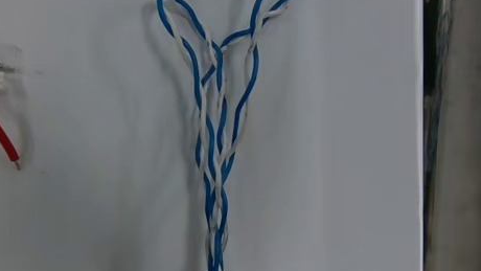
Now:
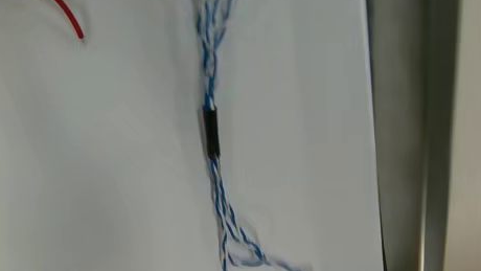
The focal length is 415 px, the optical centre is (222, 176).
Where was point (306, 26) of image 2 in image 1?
[341, 154]
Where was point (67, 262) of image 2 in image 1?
out of view
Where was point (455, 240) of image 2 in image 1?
out of view
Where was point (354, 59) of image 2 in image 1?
[401, 198]
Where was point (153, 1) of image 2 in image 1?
[129, 110]
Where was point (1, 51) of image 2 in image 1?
out of view
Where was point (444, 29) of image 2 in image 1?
out of view
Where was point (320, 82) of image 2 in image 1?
[354, 226]
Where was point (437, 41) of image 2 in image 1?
out of view
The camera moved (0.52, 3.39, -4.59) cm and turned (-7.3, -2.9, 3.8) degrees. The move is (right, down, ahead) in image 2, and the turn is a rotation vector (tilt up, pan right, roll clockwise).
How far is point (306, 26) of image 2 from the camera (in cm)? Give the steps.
Same point in image 1: (341, 154)
Lens distortion: small
With the camera's turn undone = (341, 154) rotated by (7.3, 2.9, -3.8) degrees = (363, 91)
Disparity in y = 91 - 26 = 65 px
Pixels from centre = 91 - 176 = -85 px
Depth = (focal length × move down - pixels from centre × move ahead) / disparity = (415 × 3.39 - (-85) × (-4.59)) / 65 = (1406.85 - 390.15) / 65 = 1016.7 / 65 = 15.6 cm
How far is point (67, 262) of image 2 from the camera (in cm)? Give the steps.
Same point in image 1: out of view, so can't triangulate
Depth ≈ 17.0 cm
